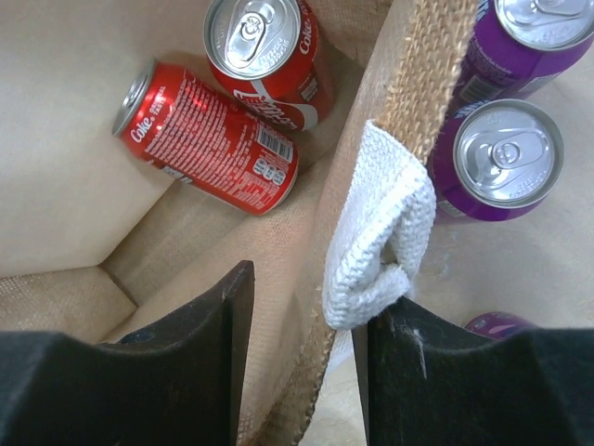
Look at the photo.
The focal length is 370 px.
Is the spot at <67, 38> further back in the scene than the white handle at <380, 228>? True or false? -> True.
